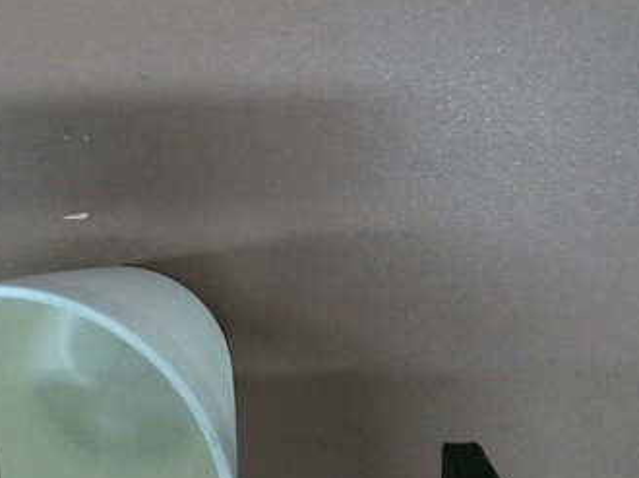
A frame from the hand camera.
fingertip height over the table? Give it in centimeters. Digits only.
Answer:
3.3
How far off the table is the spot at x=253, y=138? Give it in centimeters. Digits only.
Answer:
0.0
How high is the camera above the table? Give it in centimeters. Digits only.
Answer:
19.2
